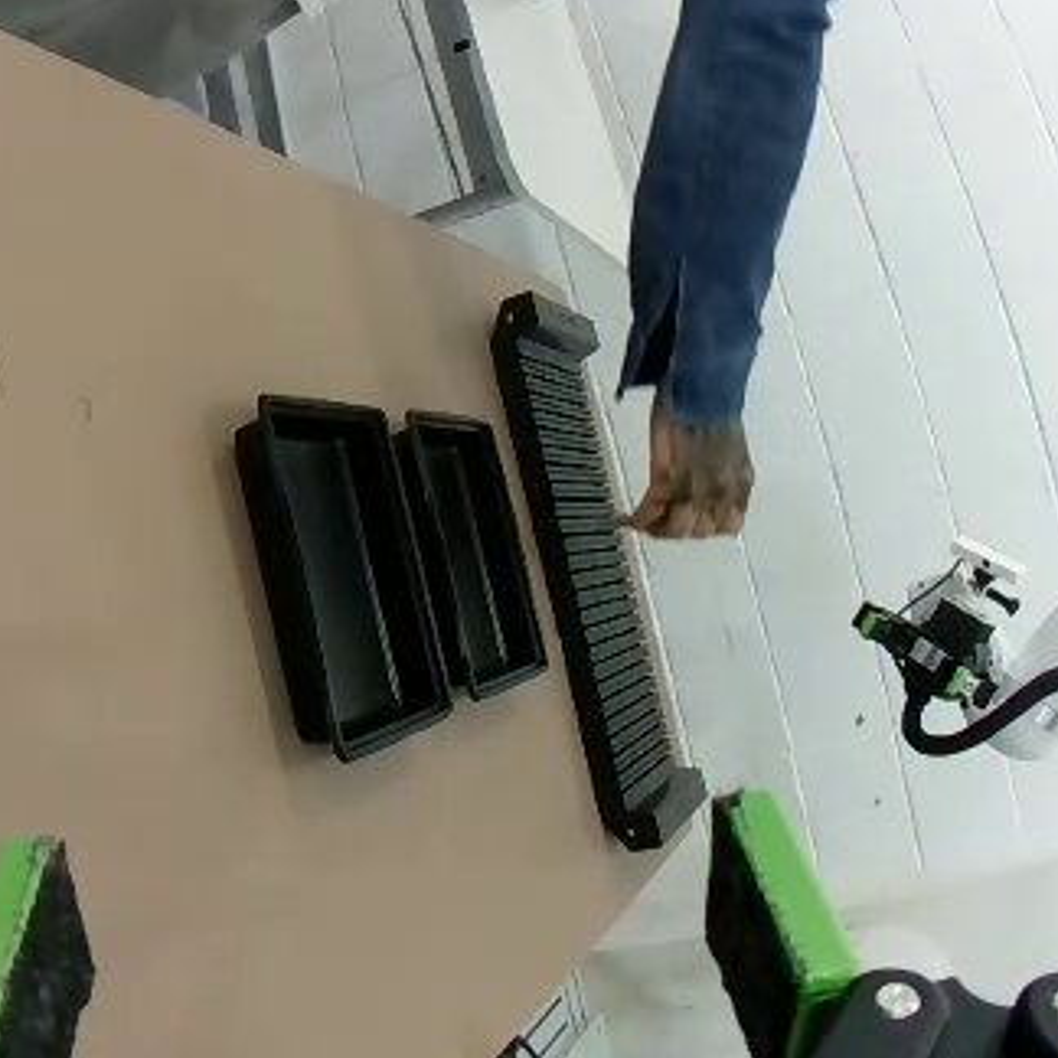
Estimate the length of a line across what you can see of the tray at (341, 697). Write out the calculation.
Physical size ≈ 18.9 cm
Edge pixels: (303, 398), (380, 745)
Size in pixels = √((380 − 303)² + (745 − 398)²) = 355 px
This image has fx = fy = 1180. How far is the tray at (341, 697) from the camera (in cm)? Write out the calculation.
Distance = focal length × physical size / size in pixels = 1180 × 18.9 / 355 = 62.8 cm
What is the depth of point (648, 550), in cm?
213.7
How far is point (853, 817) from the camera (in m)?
1.932
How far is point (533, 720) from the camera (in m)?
0.855
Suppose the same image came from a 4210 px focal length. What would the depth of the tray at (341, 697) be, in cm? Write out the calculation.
Distance = focal length × physical size / size in pixels = 4210 × 18.9 / 355 = 224.1 cm
